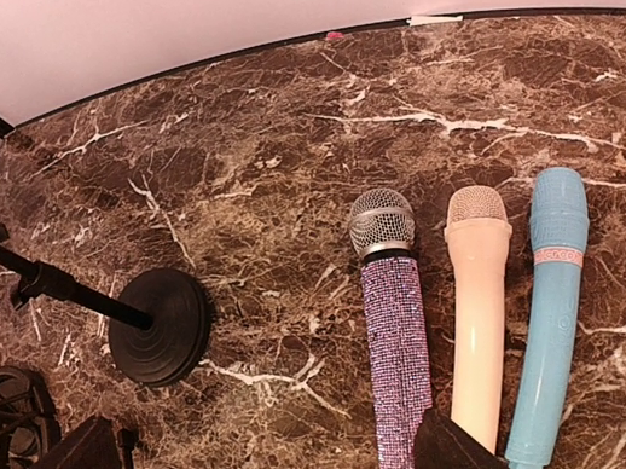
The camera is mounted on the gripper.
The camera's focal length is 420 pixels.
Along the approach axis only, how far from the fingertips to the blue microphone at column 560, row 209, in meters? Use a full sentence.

Along the gripper's pointing direction, the blue microphone at column 560, row 209 lies ahead of the fingertips by 0.152 meters.

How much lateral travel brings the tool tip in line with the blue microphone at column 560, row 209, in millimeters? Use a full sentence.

The arm's lateral step to align the jaws with the blue microphone at column 560, row 209 is 196 millimeters to the right.

